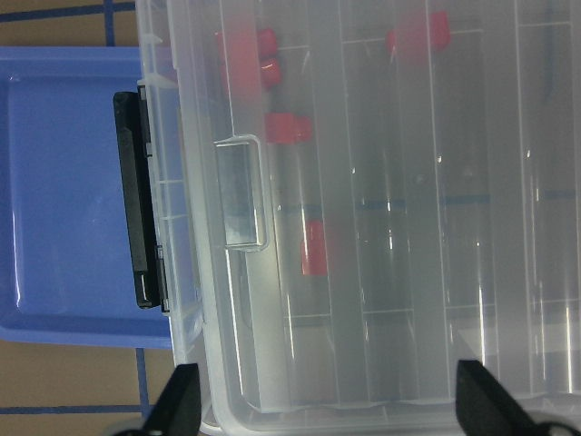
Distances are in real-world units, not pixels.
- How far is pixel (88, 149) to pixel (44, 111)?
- Best guess: 7 centimeters.
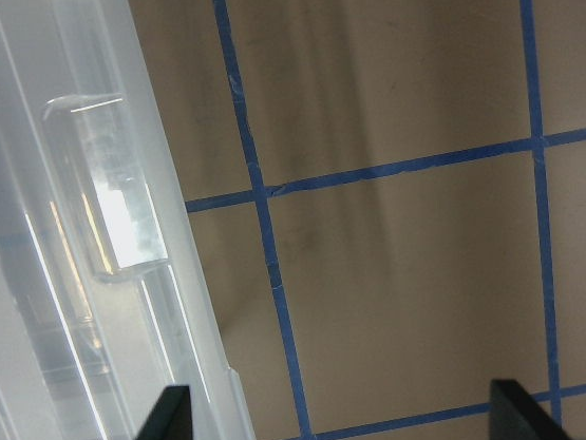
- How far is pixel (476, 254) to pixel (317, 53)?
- Best guess: 22 centimeters.
